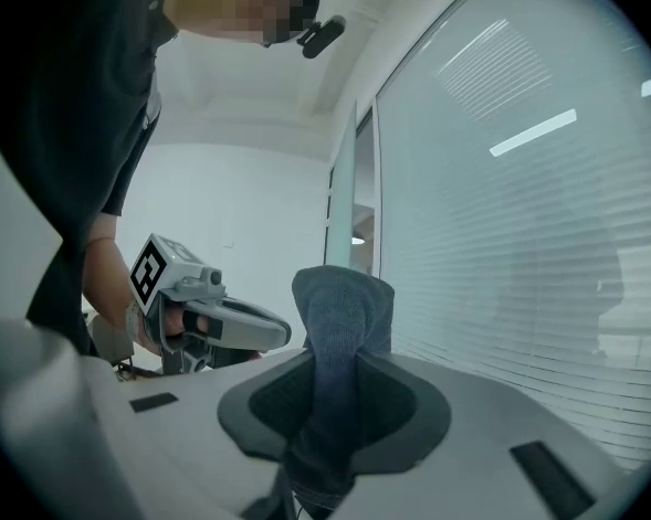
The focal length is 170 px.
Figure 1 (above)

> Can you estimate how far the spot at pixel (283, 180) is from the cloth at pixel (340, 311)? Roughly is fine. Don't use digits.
Sixty-eight inches
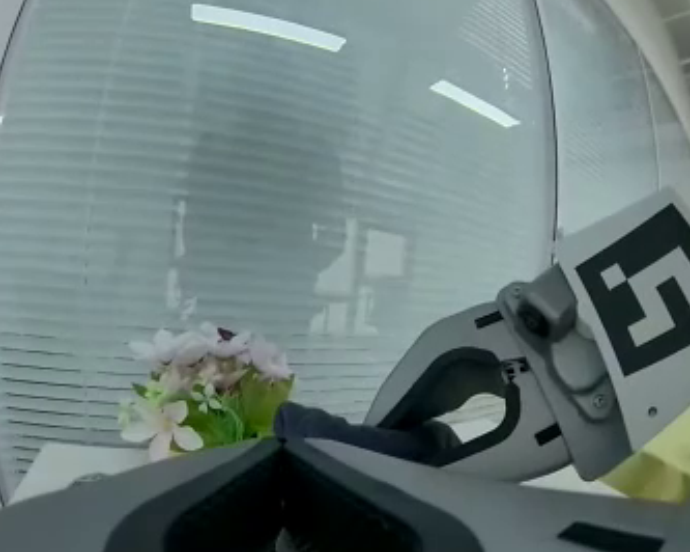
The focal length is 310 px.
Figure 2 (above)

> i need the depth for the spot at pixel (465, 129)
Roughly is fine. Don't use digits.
Twenty-two inches
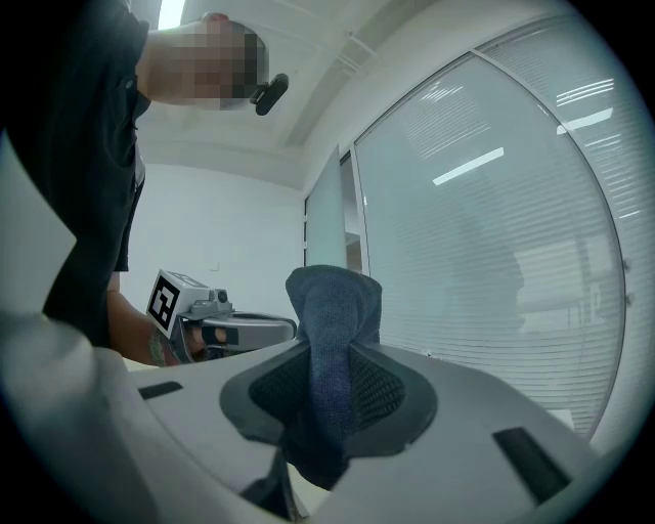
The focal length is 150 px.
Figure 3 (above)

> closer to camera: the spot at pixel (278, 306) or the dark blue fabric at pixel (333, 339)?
The dark blue fabric at pixel (333, 339)
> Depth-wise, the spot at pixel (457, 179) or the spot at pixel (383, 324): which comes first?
The spot at pixel (457, 179)
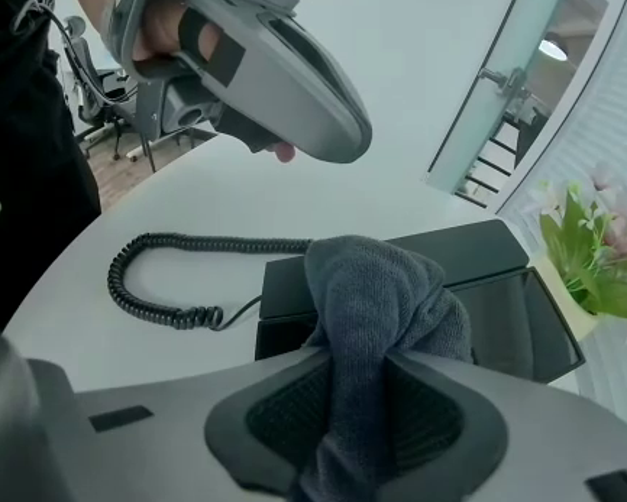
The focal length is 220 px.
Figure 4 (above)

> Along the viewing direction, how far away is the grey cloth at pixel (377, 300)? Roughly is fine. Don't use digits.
Four inches
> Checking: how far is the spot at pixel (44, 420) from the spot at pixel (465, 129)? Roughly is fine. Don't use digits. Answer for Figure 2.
Thirty-three inches
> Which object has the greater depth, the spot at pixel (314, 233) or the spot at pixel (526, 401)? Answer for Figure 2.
The spot at pixel (314, 233)
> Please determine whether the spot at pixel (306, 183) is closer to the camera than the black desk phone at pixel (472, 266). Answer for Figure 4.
No
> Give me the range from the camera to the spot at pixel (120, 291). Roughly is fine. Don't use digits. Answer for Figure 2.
Thirteen inches
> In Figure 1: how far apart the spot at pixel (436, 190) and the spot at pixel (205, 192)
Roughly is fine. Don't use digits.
Seventy-one inches
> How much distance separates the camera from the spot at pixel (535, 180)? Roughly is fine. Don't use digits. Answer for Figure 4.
Thirteen inches
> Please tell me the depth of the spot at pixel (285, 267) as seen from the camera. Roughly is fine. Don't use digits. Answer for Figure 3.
Sixty-two inches
